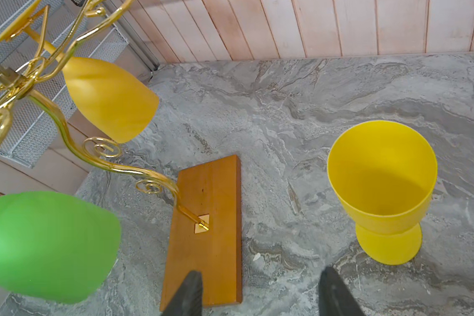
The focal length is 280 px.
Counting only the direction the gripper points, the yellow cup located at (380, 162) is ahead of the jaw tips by 176 mm.
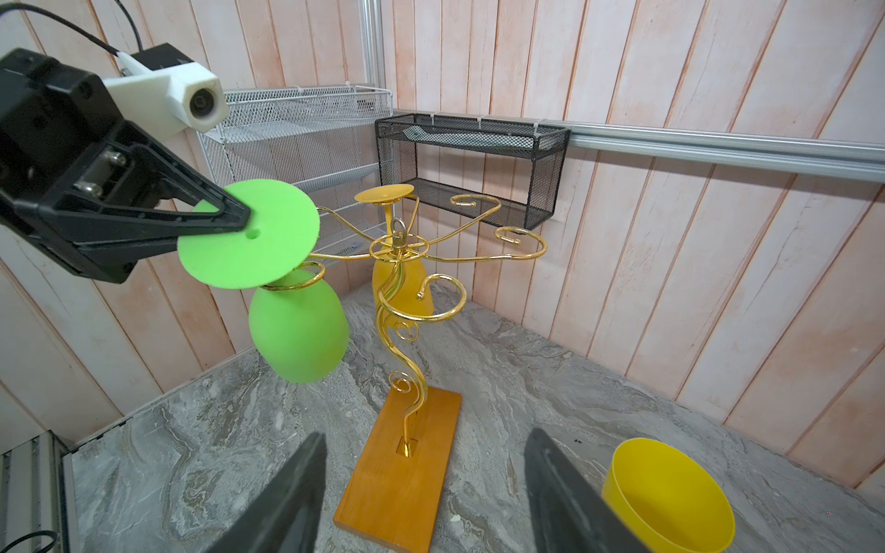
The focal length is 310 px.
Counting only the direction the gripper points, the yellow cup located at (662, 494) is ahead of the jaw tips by 117 mm.
